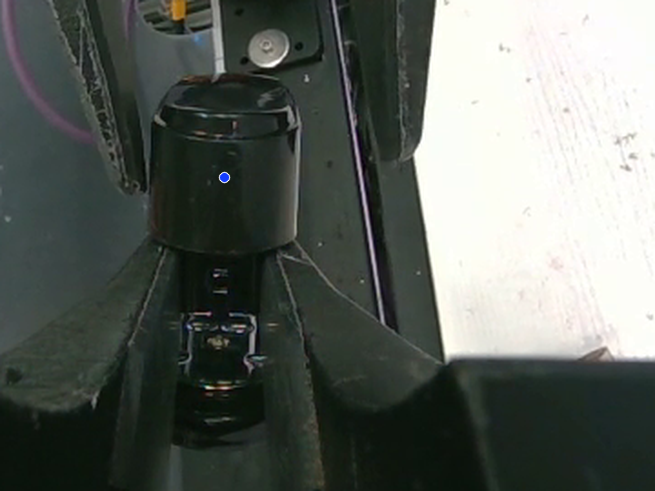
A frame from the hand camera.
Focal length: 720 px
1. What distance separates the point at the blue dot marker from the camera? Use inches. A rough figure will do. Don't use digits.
five inches
